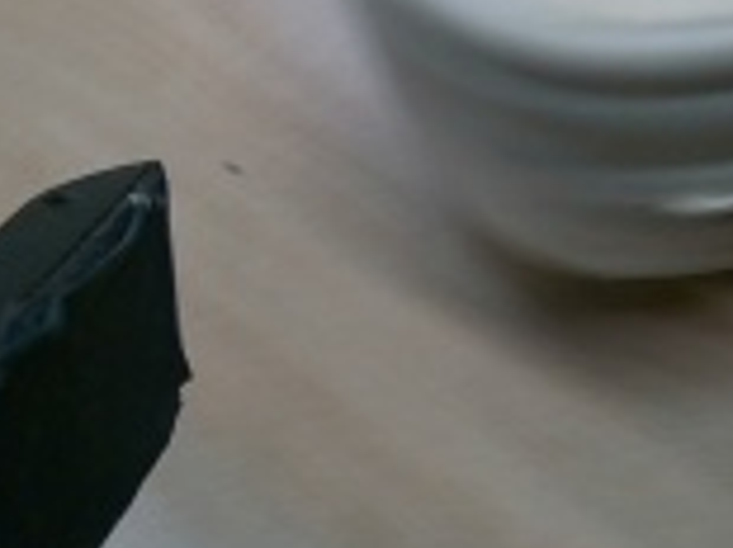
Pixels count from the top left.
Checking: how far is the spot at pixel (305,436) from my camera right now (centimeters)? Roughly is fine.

14 centimeters

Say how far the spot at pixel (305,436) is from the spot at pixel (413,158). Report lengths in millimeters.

40 millimeters

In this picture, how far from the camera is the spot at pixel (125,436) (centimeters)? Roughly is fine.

9 centimeters

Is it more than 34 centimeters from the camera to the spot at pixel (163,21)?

no

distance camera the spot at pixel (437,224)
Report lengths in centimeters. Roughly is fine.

14 centimeters

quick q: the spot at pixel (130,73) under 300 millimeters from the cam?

yes

